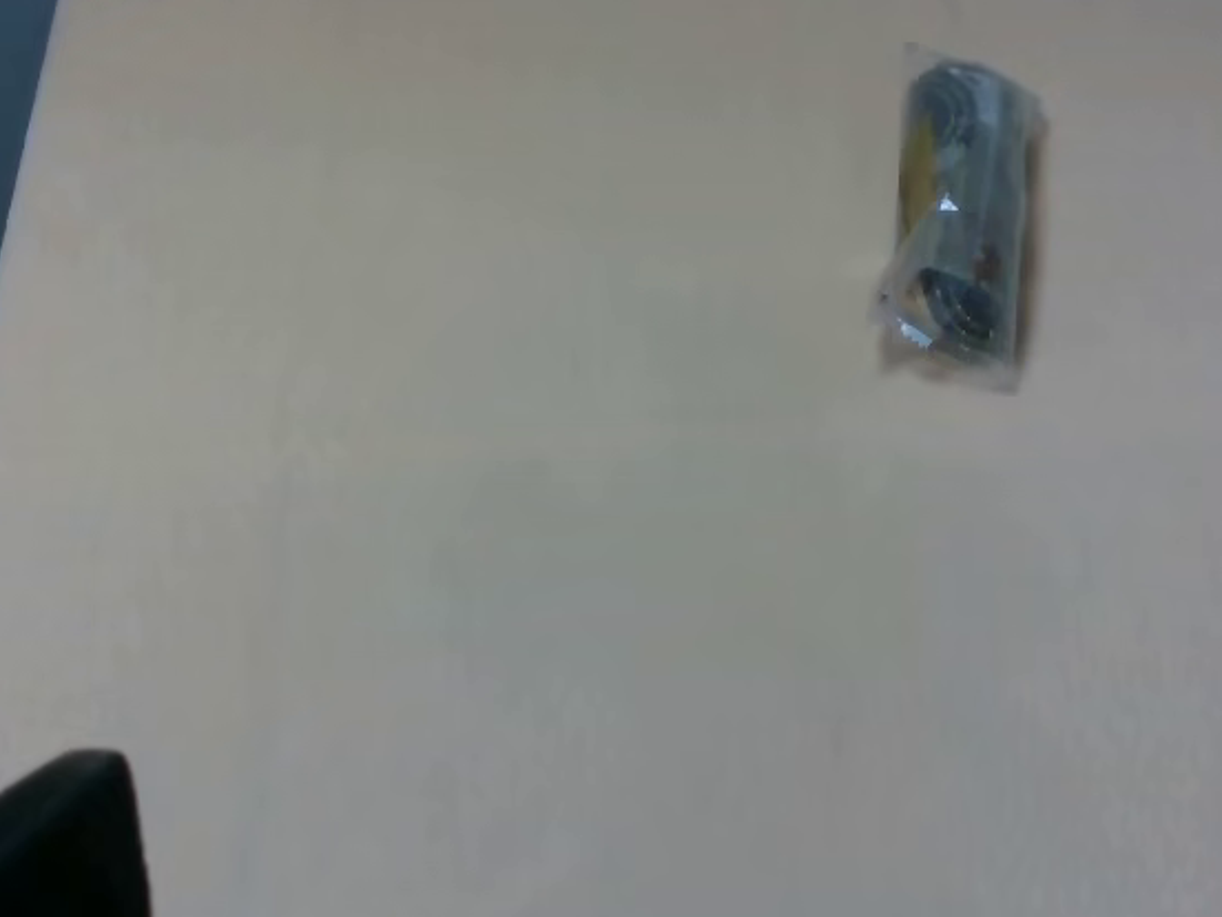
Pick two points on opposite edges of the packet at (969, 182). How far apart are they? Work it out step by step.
Real span ~ 10.4 cm
Edges: (943, 373), (986, 68)
Span in pixels = sqrt((986 - 943)**2 + (373 - 68)**2) = 308 px
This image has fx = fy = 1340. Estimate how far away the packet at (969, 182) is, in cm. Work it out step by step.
Distance = focal length * real span / span in pixels = 1340 * 10.4 / 308 = 45.2 cm
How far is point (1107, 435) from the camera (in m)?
0.428
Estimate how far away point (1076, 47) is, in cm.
50.0
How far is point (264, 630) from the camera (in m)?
0.396
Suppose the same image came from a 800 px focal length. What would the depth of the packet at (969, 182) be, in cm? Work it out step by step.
Distance = focal length * real span / span in pixels = 800 * 10.4 / 308 = 27.0 cm
